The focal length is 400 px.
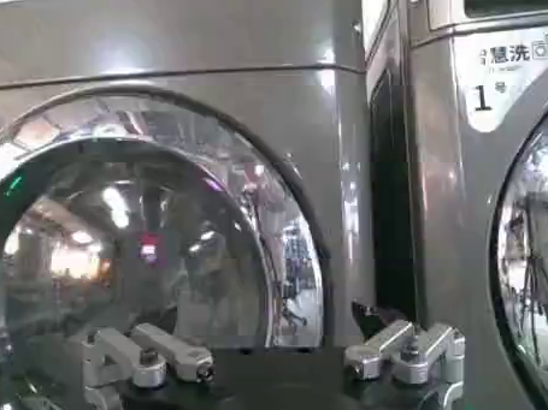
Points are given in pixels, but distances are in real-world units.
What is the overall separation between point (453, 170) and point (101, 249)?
487 millimetres

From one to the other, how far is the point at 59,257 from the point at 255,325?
0.981ft

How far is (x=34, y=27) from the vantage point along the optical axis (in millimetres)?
576

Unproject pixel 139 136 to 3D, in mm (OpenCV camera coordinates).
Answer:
(-190, -96, 553)

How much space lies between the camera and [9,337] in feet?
1.745

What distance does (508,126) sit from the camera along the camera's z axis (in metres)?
0.516

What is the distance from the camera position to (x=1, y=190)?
53.3 centimetres

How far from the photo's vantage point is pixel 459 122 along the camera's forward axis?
52.6cm

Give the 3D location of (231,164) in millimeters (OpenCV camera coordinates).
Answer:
(-59, -55, 545)

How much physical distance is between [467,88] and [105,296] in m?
0.556

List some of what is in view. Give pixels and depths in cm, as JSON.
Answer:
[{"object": "door", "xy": [118, 266], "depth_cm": 54.7}]

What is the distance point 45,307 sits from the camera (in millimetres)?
541

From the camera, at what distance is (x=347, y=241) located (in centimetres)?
50.7

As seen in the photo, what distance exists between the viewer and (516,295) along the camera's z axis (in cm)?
49.9

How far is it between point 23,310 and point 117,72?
365mm
